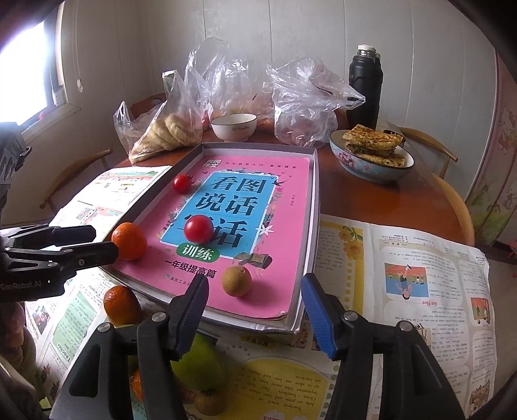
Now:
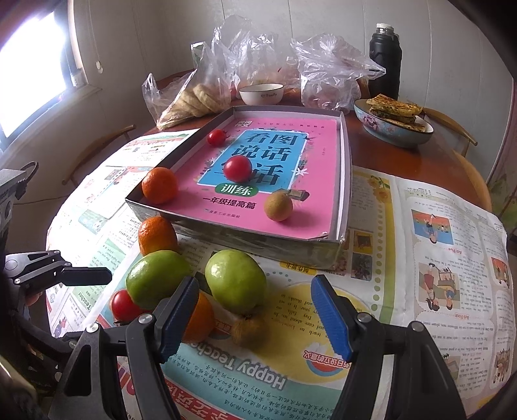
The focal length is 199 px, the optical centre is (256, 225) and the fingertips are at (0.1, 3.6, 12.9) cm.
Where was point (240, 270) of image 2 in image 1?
[196, 358]
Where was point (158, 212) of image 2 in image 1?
[122, 277]
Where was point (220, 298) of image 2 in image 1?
[181, 378]
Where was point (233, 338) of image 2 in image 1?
[197, 407]
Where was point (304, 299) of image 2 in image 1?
[262, 372]
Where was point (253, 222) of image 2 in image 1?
[212, 295]
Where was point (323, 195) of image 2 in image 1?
[286, 261]
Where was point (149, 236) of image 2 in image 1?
[114, 309]
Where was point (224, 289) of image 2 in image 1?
[183, 373]
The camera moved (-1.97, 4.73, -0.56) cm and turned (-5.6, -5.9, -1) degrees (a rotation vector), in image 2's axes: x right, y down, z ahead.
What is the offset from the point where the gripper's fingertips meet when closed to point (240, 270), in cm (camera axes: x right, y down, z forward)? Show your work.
In image 1: (196, 358)
Lens distortion: too large to triangulate
Depth ≈ 12.2 cm
Right of the camera = (x - centre x) · depth / focal length = (240 - 256) · 12.2 / 199 = -1.0 cm
Down from the camera = (y - centre y) · depth / focal length = (270 - 225) · 12.2 / 199 = 2.8 cm
Offset = (right, down, depth) - fingertips = (-1.0, 2.8, 12.2) - (0.1, 3.6, 12.9) = (-1.1, -0.8, -0.7) cm
Between the fingers? maybe
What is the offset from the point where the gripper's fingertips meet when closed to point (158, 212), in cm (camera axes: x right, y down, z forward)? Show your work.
In image 1: (122, 277)
Lens distortion: too large to triangulate
Depth ≈ 17.0 cm
Right of the camera ≈ -9.2 cm
Down from the camera ≈ -1.3 cm
Offset = (right, down, depth) - fingertips = (-9.2, -1.3, 17.0) - (0.1, 3.6, 12.9) = (-9.3, -4.9, 4.1) cm
Between the fingers? no
